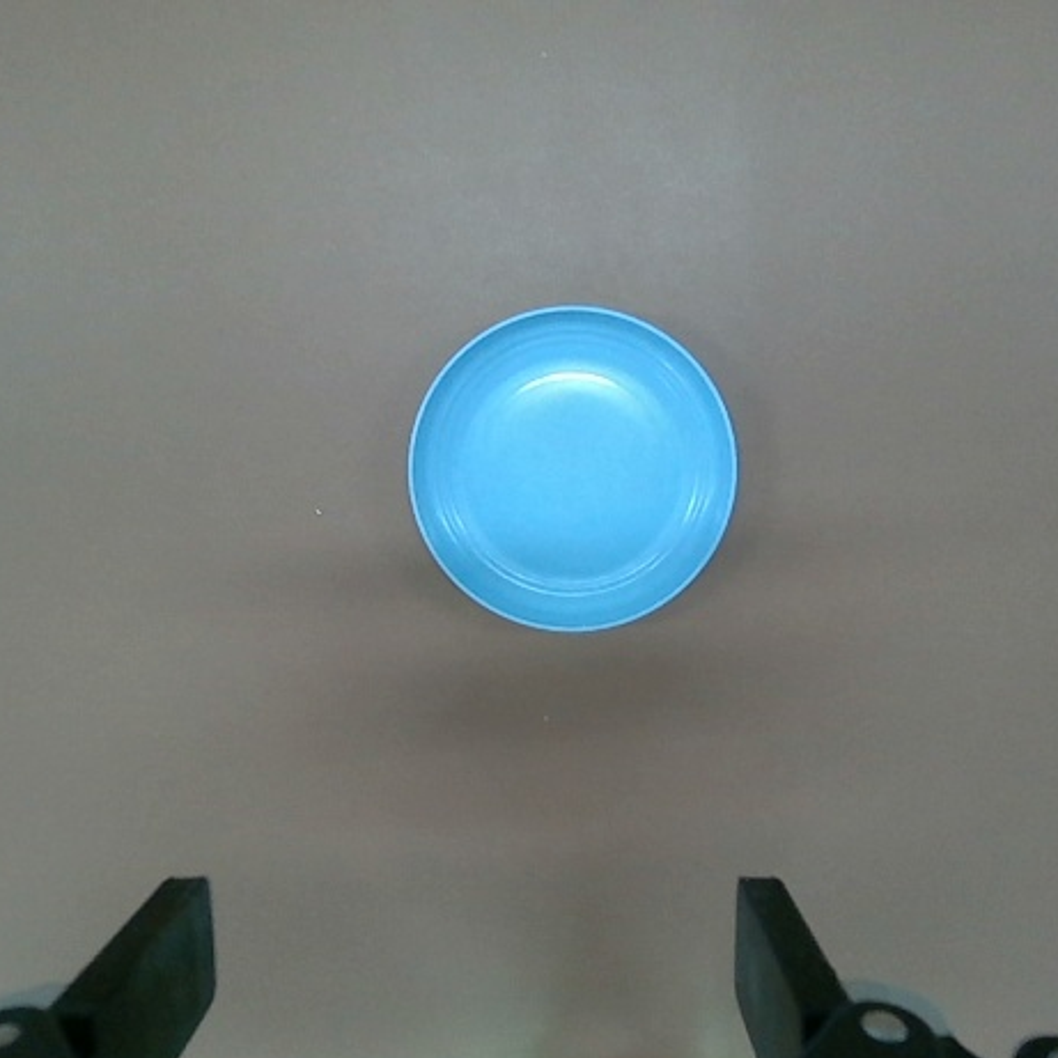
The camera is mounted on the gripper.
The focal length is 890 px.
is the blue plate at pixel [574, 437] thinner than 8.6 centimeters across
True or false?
False

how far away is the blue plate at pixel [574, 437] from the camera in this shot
54.9 centimeters

